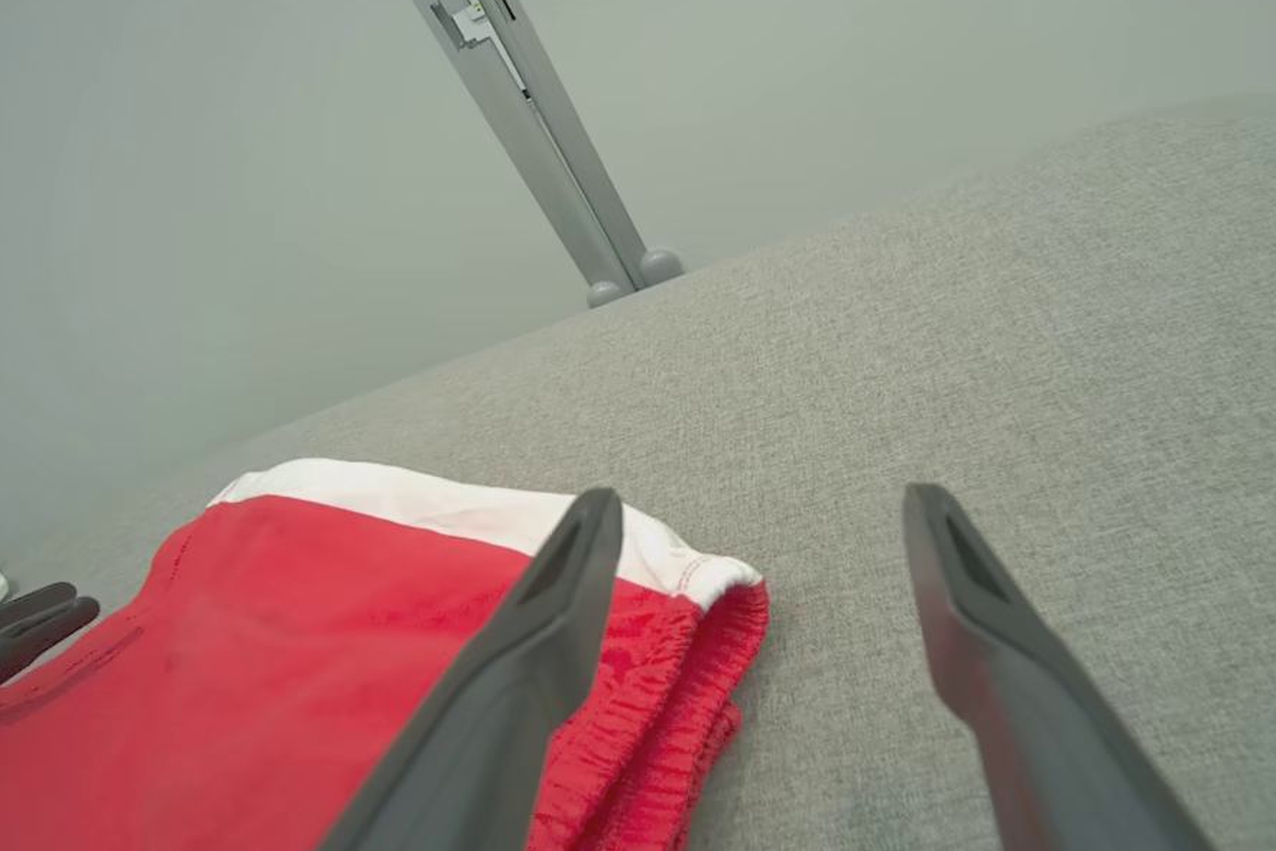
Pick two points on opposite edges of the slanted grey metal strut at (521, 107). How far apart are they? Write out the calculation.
Physical span: about 6.9 cm
Opposite edges: (490, 126), (561, 84)
Apparent span = sqrt((561 - 490)^2 + (126 - 84)^2) = 82 px
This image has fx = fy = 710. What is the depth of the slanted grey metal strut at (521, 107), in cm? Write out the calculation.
Distance from the camera = focal length * physical span / apparent span = 710 * 6.9 / 82 = 59.7 cm
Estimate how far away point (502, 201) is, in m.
0.633
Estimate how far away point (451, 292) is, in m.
0.687
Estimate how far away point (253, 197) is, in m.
0.612
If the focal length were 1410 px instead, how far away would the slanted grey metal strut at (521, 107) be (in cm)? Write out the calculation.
Distance from the camera = focal length * physical span / apparent span = 1410 * 6.9 / 82 = 118.6 cm
